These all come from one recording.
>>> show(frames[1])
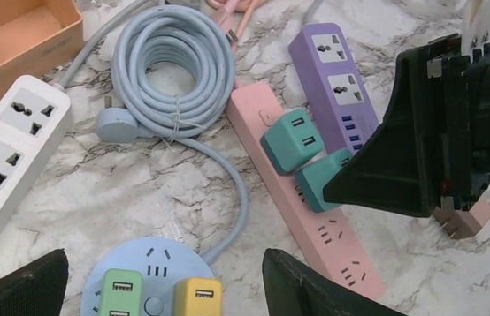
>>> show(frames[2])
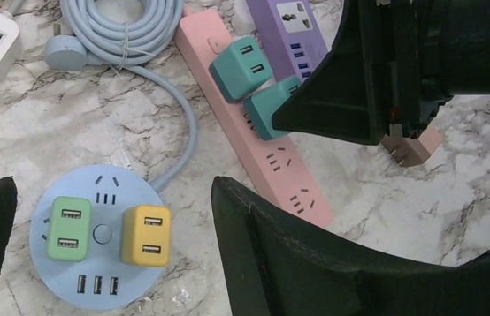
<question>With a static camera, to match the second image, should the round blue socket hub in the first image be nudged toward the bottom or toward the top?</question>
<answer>toward the top</answer>
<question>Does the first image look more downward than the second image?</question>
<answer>no</answer>
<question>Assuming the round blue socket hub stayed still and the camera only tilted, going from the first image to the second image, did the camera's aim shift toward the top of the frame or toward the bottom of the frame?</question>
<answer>toward the bottom of the frame</answer>
